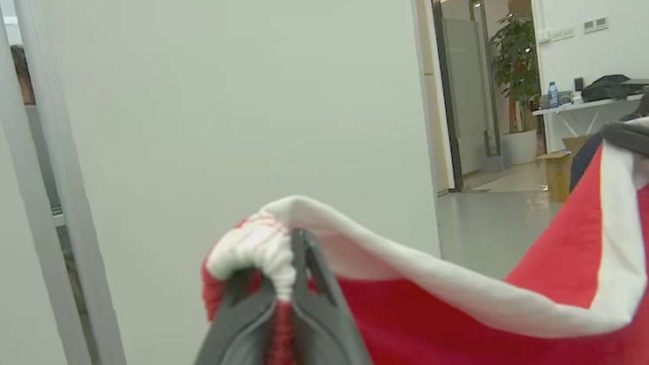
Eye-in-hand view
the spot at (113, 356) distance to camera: 61.1 cm
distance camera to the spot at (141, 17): 68.6 cm
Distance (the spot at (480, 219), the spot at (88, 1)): 330.6 cm
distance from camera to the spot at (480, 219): 348.3 cm
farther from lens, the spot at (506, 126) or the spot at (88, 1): the spot at (506, 126)
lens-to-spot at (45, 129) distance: 57.0 cm
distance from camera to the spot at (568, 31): 364.1 cm
